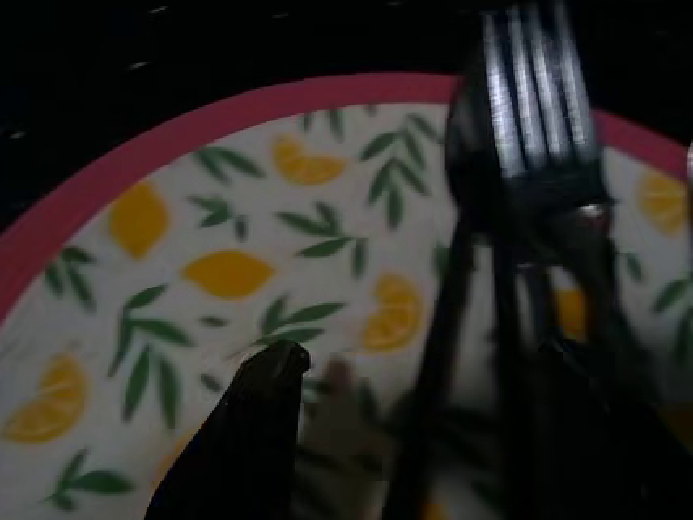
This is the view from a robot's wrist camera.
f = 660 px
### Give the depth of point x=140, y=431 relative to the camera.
~132 millimetres

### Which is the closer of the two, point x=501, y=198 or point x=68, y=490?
Point x=68, y=490

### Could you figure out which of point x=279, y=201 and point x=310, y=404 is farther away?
Point x=279, y=201

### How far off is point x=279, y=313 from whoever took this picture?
~151 millimetres

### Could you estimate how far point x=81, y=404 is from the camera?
~132 millimetres

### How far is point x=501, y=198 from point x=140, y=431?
~96 millimetres

